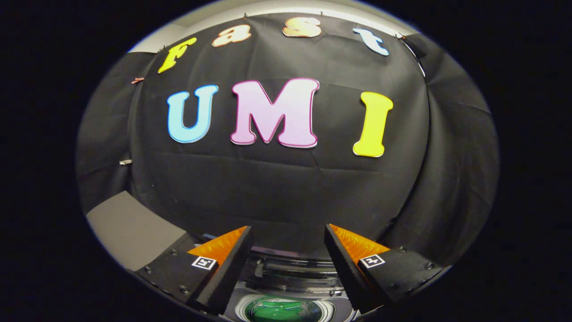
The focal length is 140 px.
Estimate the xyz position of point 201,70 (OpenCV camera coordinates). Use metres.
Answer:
(-0.462, -0.553, 0.471)

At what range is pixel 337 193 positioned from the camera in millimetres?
640

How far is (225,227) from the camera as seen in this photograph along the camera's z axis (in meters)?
0.737

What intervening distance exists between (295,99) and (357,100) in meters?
0.273

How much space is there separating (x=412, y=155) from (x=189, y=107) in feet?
3.976

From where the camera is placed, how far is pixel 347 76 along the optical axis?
0.484m

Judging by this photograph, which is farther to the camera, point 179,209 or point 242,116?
point 179,209

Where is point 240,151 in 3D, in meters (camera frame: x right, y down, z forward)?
(-0.215, -0.059, 0.600)

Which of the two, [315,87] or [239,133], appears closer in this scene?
[315,87]

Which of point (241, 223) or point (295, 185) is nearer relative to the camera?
point (295, 185)

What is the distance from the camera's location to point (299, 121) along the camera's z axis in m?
0.555

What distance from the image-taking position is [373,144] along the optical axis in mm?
569

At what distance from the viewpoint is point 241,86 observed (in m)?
0.514

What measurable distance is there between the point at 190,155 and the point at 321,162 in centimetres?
64.0

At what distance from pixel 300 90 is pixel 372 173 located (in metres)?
0.542

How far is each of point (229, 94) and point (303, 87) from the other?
0.325m

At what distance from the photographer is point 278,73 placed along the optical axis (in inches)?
19.53

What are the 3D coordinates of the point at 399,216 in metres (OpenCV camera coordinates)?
(0.742, 0.408, 0.691)

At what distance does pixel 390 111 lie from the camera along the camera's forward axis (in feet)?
1.696

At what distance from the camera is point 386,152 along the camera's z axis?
1.892ft

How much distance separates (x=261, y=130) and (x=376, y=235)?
3.437 ft
